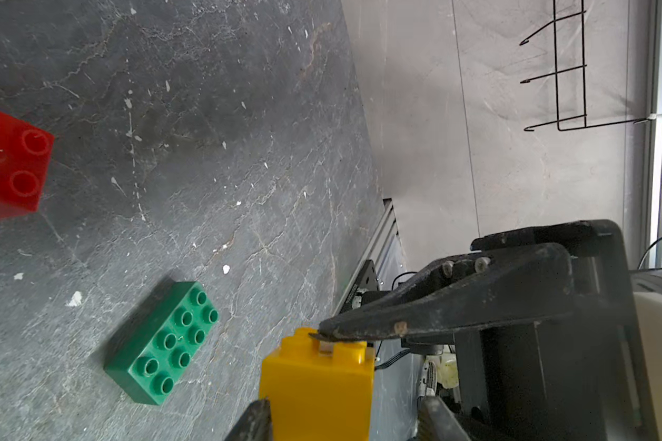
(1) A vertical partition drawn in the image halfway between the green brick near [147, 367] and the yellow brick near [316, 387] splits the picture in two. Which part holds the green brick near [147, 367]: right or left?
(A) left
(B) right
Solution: A
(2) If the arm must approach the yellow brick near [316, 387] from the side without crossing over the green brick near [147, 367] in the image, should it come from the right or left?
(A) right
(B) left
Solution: A
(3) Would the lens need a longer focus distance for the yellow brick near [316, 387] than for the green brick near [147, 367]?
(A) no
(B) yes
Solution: A
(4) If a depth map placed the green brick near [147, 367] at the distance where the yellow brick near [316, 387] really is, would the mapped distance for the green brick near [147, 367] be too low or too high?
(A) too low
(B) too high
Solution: A
